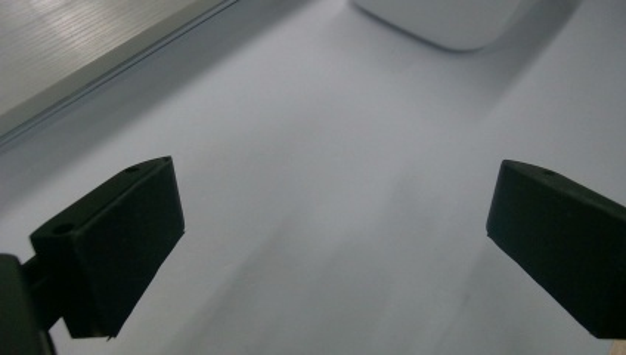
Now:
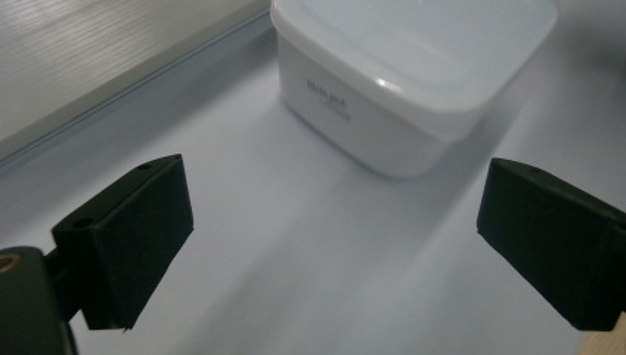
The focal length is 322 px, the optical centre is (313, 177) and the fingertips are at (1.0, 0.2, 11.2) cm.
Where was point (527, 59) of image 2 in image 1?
out of view
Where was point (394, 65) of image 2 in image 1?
out of view
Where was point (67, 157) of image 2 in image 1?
[83, 119]
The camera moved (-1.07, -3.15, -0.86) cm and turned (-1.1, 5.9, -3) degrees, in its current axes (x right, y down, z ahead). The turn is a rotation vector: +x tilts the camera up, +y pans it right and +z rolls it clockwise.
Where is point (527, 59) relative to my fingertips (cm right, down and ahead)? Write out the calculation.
Same point in image 1: out of view, so can't triangulate
Depth by eye ≈ 13.8 cm
Right of the camera = (x - centre x) * depth / focal length = (527 - 313) * 13.8 / 322 = 9.2 cm
Down from the camera = (y - centre y) * depth / focal length = (59 - 177) * 13.8 / 322 = -5.1 cm
From the fingertips = (right, down, depth) - fingertips = (9.2, -5.1, 13.8) - (1.0, 0.2, 11.2) = (8.2, -5.3, 2.6) cm
If I closed now, would that point be between the fingertips? no
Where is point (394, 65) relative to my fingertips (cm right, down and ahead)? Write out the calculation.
Same point in image 1: out of view, so can't triangulate
Depth by eye ≈ 12.5 cm
Right of the camera = (x - centre x) * depth / focal length = (394 - 313) * 12.5 / 322 = 3.1 cm
Down from the camera = (y - centre y) * depth / focal length = (65 - 177) * 12.5 / 322 = -4.3 cm
From the fingertips = (right, down, depth) - fingertips = (3.1, -4.3, 12.5) - (1.0, 0.2, 11.2) = (2.1, -4.5, 1.3) cm
If I closed now, would that point be between the fingertips? no
